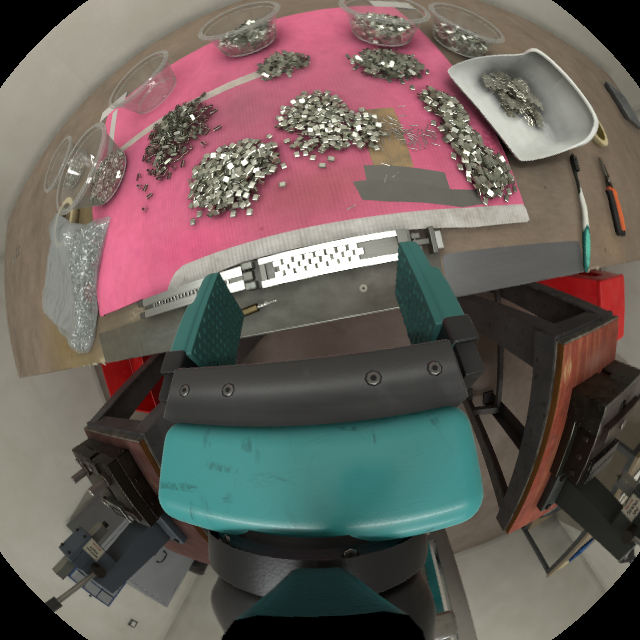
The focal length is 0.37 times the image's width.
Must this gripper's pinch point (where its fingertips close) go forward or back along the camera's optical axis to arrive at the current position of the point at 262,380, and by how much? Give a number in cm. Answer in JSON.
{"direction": "back", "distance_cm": 6.2}

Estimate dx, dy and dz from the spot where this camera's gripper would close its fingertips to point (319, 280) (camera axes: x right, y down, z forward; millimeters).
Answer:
(4, -15, 89)

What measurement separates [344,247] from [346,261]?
13 millimetres

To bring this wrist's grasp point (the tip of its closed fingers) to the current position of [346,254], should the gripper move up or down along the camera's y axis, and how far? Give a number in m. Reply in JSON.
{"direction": "up", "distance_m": 0.036}

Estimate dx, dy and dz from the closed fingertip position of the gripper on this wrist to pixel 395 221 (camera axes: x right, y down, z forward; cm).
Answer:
(7.5, -7.0, 7.1)

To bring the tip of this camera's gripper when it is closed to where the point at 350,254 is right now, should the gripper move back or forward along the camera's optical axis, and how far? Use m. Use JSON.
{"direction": "forward", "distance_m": 0.073}

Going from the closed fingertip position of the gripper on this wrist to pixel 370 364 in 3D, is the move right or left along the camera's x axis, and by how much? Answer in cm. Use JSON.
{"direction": "right", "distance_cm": 1.9}

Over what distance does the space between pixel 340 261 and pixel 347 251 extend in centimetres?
1.1

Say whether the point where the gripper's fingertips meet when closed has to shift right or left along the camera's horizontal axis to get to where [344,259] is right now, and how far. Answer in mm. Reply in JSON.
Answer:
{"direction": "right", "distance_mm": 26}

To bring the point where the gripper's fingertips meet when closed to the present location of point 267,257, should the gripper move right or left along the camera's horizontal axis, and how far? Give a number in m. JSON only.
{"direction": "left", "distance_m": 0.043}

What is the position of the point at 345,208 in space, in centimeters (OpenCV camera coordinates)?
(2.4, -10.3, 20.4)

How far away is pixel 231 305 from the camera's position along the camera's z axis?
0.130 metres

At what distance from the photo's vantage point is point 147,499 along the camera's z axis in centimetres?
34.3

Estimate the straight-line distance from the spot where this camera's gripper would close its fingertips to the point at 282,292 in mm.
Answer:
100

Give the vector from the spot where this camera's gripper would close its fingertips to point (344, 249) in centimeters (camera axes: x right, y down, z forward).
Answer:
(2.6, -4.1, 7.3)

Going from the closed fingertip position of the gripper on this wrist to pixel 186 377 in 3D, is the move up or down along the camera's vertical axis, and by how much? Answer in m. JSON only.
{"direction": "down", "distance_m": 0.041}

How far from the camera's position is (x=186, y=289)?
219 millimetres

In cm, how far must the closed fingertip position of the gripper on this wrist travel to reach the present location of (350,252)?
8.8

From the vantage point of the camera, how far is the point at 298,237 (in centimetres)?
21.1
